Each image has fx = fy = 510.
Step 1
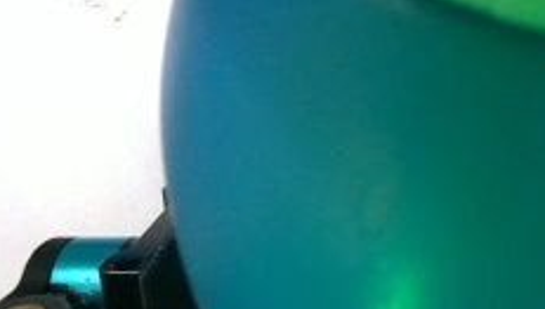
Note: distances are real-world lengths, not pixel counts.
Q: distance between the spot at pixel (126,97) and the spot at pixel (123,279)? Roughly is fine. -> about 174 mm
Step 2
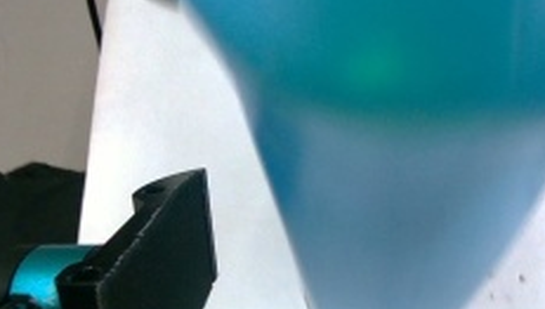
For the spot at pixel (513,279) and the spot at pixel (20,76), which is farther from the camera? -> the spot at pixel (20,76)
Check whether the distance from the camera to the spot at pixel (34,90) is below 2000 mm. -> yes
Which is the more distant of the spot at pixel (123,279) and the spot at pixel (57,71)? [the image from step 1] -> the spot at pixel (57,71)
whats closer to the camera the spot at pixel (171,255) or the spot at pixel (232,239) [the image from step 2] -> the spot at pixel (171,255)
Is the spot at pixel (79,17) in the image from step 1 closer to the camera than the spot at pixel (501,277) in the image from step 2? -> no
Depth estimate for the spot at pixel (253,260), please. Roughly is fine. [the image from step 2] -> about 238 mm
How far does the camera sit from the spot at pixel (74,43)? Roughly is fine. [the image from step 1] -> about 258 mm
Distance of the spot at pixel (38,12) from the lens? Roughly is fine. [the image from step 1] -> about 270 mm
